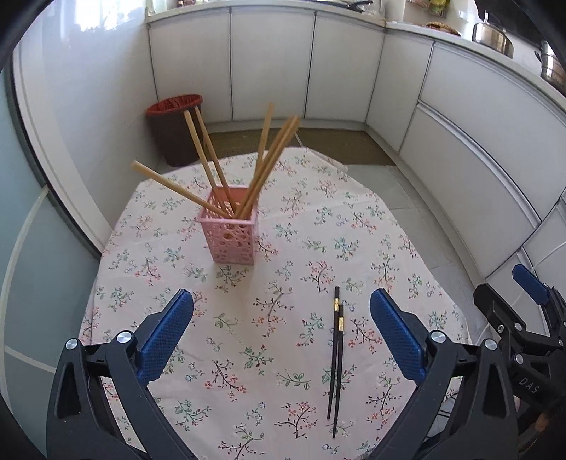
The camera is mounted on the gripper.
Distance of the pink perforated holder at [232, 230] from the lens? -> 28.1 cm.
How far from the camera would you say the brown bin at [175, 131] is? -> 77.9 cm.
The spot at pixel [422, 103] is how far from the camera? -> 68.6 cm.
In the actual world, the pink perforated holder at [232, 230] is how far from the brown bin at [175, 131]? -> 76.4 cm.
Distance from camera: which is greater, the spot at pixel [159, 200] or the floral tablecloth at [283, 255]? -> The spot at pixel [159, 200].
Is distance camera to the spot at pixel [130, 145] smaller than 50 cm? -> No.
